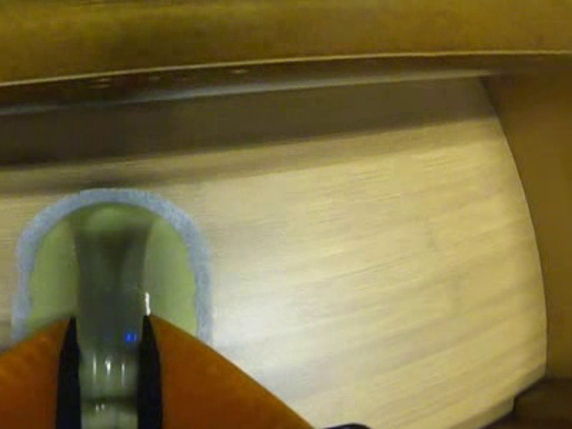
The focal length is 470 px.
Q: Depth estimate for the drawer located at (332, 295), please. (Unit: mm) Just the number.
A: 204
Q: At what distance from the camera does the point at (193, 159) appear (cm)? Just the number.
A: 20.2
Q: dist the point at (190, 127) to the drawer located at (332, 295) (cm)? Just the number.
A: 10.7
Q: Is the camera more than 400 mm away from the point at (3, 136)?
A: no
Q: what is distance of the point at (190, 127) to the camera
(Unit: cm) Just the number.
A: 20.6
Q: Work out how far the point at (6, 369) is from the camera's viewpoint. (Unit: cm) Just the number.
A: 9.6
